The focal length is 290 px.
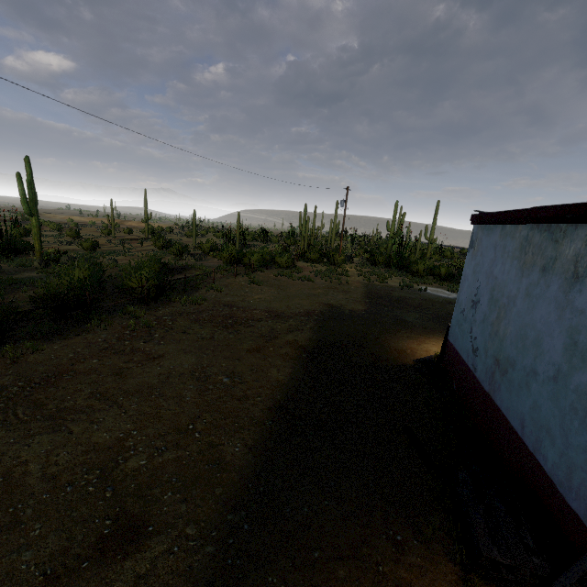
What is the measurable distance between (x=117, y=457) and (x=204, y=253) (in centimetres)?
3176

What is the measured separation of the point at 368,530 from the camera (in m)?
3.73

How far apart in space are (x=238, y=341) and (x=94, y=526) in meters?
5.81

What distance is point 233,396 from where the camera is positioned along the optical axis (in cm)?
625

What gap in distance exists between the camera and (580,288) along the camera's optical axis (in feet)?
12.1

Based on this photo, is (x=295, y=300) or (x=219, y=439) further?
(x=295, y=300)

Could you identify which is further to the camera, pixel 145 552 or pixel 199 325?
pixel 199 325

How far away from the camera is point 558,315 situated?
4027mm

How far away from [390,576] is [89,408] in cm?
553

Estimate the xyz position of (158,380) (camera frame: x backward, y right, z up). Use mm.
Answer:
(-6605, -3045, -1951)

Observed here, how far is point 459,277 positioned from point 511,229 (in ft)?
74.2

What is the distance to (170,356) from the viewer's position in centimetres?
786

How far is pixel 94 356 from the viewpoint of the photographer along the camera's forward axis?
25.4ft

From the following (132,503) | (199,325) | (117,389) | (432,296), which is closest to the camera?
(132,503)

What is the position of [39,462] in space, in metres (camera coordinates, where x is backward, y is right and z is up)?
(-4.30, -3.72, -2.48)

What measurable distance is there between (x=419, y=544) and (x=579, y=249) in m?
4.25

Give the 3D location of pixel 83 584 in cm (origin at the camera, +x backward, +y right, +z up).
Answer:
(-294, -210, -291)

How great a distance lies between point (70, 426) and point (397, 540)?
535 centimetres

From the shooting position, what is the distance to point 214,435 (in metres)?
5.14

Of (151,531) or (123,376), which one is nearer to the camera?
(151,531)

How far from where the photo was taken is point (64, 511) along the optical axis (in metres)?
3.64

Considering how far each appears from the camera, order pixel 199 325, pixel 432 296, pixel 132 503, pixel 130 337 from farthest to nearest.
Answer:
pixel 432 296, pixel 199 325, pixel 130 337, pixel 132 503

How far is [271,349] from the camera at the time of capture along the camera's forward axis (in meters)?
8.61
